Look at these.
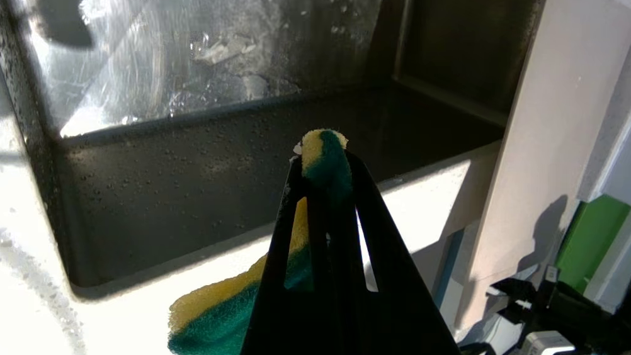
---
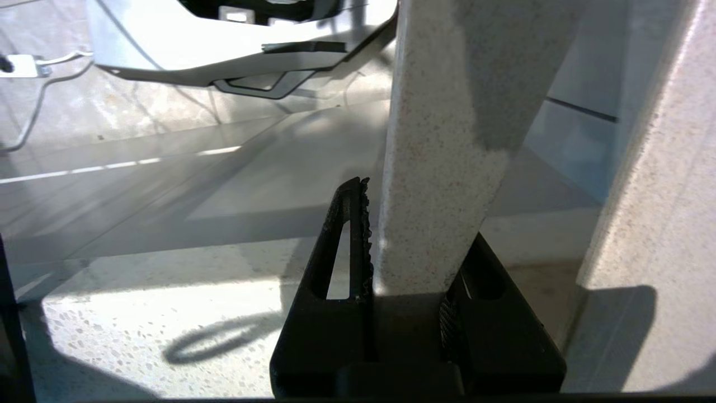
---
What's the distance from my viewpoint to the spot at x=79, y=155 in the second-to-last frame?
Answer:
About 0.381 m.
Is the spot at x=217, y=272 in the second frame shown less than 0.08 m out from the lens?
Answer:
No.
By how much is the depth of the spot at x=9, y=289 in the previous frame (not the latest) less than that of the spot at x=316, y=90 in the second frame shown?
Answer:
0.721 m.
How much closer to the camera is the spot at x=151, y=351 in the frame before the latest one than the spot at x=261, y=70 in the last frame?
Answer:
0.428 m.
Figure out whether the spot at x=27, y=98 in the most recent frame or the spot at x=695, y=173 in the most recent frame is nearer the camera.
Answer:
The spot at x=695, y=173 in the most recent frame.
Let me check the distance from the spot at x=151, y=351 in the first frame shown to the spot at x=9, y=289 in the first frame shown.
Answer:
About 0.113 m.
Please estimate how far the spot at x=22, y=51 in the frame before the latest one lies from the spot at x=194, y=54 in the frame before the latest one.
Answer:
About 0.160 m.
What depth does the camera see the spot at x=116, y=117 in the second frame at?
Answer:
About 0.973 m.
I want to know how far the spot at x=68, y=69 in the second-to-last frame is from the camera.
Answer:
About 0.367 m.
